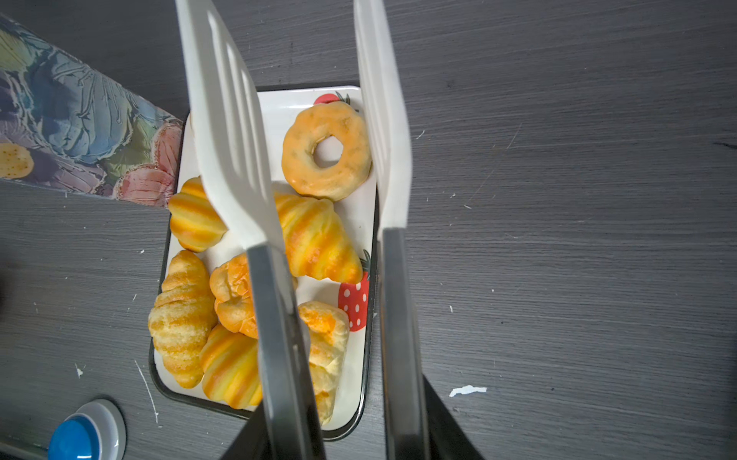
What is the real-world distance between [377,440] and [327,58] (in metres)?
0.41

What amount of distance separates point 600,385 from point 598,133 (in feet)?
0.70

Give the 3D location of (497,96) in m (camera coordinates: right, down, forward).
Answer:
(0.152, -0.134, 0.269)

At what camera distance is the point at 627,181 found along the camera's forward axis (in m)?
0.24

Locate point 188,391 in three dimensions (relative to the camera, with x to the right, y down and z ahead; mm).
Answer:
(-188, 172, 298)

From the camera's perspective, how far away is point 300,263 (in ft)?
0.84

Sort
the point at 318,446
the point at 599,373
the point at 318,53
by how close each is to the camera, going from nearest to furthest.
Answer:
the point at 318,446
the point at 599,373
the point at 318,53

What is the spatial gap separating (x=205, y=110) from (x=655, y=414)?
0.37 meters

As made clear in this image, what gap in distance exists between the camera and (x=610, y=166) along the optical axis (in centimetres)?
24.0

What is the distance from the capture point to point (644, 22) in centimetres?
24.6

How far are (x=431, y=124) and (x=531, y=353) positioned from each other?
234mm

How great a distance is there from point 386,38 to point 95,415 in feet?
1.59

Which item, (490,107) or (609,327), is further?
(490,107)

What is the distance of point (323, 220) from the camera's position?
0.25m

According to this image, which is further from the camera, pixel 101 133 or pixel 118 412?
pixel 118 412

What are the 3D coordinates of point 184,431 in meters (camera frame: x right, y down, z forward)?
(-0.201, 0.225, 0.310)

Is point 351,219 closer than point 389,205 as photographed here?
No

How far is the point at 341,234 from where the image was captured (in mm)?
259

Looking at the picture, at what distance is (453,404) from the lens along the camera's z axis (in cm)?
24.8

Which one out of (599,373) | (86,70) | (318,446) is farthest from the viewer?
(86,70)

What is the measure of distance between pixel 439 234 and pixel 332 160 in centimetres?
14.2

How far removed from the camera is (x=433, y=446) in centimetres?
6.5

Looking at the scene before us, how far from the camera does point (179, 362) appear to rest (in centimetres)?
27.8
